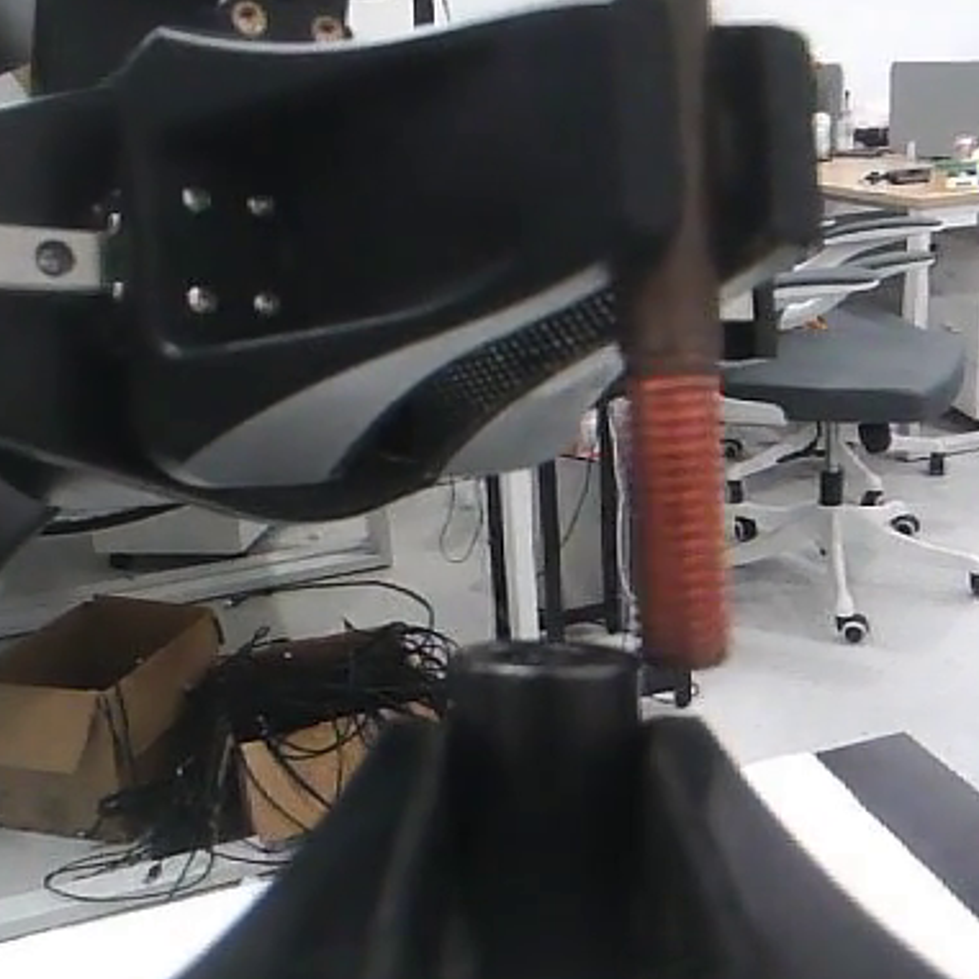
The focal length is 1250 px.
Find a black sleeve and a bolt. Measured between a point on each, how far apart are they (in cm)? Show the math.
Black sleeve: pixel (540, 862), depth ≈ 10.6 cm
Bolt: pixel (682, 448), depth ≈ 10.6 cm
Offset across the image ≈ 3.7 cm
Depth offset = 10.6 - 10.6 = 0.0 cm
Distance = √(offset across the image² + depth offset²) = √(3.7² + 0.0²) = 3.7 cm
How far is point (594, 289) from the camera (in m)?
0.11
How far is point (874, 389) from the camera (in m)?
2.42
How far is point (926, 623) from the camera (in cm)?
257.9
